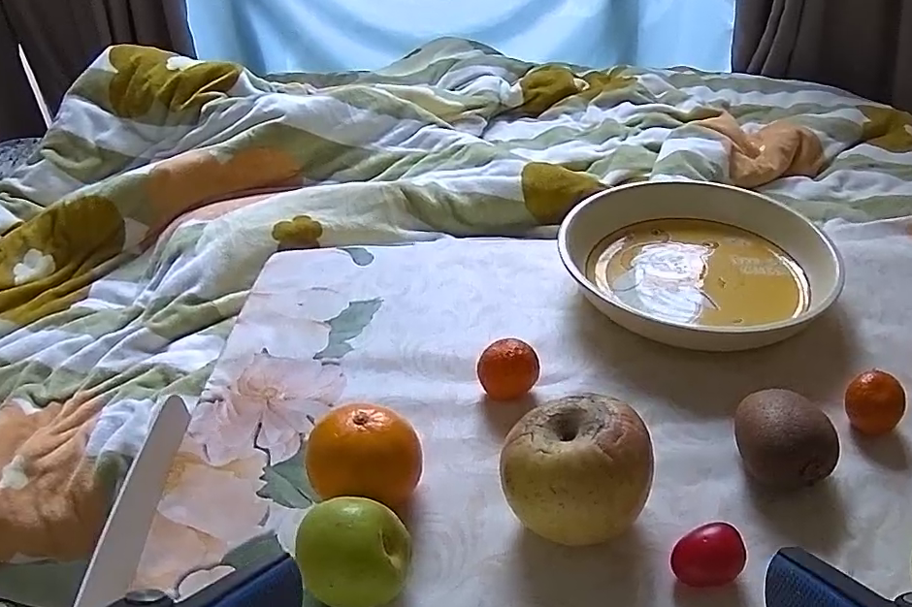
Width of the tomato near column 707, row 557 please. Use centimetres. Approx. 3.4 cm
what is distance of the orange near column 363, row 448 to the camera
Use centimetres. Approx. 33.5 cm
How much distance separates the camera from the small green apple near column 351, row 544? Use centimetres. Approx. 29.3 cm
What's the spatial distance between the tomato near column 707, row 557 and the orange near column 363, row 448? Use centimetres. Approx. 16.6 cm
